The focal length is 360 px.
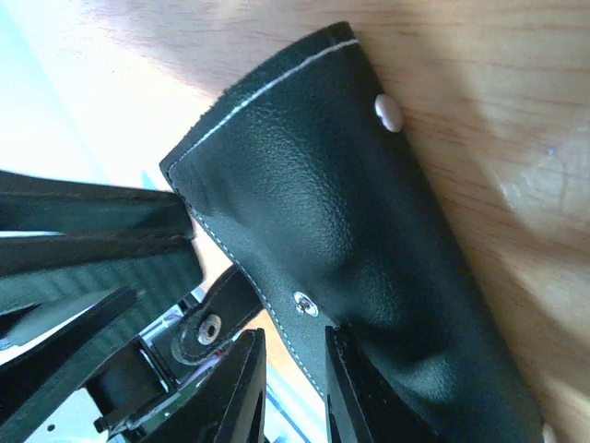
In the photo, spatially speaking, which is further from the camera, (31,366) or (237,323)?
(237,323)

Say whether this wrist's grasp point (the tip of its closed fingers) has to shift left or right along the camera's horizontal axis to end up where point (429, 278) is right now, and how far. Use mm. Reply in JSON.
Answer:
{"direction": "right", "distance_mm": 23}

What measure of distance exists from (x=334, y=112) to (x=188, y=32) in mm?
75

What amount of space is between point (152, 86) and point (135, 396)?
13.17 inches

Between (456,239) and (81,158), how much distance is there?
628mm

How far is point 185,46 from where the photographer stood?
0.373 feet

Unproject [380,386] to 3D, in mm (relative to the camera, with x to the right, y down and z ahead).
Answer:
(15, 29, 63)

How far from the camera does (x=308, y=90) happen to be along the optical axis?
5.6 cm

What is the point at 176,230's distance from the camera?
10.2 cm

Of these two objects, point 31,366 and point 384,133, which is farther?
point 31,366

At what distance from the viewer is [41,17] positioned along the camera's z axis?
275 mm

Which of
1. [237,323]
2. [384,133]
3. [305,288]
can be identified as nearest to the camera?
[384,133]

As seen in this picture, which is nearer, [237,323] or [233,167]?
[233,167]

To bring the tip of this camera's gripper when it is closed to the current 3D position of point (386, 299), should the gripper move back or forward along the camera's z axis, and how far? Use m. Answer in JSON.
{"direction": "back", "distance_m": 0.030}

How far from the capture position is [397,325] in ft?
0.220

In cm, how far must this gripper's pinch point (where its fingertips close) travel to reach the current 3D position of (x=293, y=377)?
18.8

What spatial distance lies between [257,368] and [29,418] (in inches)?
2.23

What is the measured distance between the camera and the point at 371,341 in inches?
3.00

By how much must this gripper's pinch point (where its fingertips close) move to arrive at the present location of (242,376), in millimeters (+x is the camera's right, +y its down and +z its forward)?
(-10, -4, -26)

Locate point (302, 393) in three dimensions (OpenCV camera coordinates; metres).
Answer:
(0.008, 0.131, 0.272)

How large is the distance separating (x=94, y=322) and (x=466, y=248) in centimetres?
8.6

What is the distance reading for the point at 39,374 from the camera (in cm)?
8.6

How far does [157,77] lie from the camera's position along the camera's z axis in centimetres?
14.9

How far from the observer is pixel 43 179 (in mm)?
88

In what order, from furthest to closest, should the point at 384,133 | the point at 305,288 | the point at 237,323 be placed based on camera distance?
the point at 237,323
the point at 305,288
the point at 384,133

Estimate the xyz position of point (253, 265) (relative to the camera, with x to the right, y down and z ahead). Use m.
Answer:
(-0.010, 0.013, 0.099)

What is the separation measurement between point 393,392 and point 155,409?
39.6 centimetres
